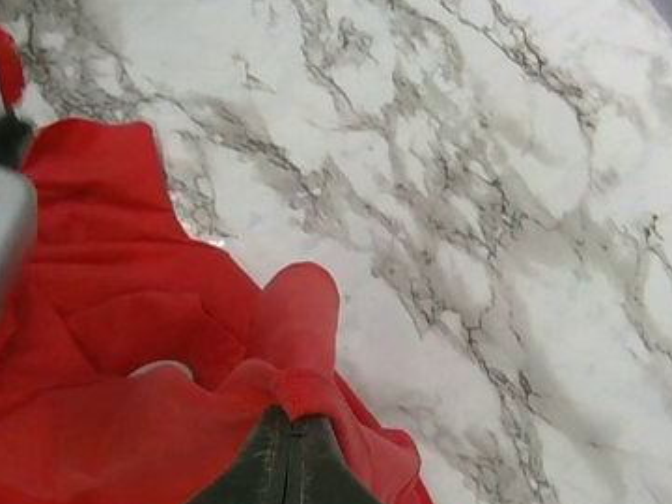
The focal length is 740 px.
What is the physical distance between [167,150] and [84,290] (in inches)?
3.81

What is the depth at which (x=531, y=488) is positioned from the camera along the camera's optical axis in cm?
38.3

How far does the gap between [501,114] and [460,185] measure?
0.165 ft

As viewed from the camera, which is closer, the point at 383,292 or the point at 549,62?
the point at 383,292

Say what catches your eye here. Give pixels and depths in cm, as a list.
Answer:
- red cloth (99, 437): 33.6 cm

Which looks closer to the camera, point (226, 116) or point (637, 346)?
point (637, 346)

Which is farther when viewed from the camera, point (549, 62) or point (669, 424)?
point (549, 62)

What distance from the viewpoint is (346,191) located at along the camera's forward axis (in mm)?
427

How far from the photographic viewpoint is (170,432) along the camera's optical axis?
29.7cm

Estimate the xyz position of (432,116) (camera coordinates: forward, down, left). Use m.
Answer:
(0.439, -0.078, -0.056)

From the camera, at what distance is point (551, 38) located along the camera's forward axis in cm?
45.2

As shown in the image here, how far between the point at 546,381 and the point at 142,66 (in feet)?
0.974

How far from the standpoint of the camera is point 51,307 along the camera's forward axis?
388mm

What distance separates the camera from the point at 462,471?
386 mm

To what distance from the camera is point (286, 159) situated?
16.98 inches

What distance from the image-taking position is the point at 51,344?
375 mm

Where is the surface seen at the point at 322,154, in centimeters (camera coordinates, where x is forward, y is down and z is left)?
(43.2, -5.6, 0.8)

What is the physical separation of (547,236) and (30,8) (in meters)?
0.337
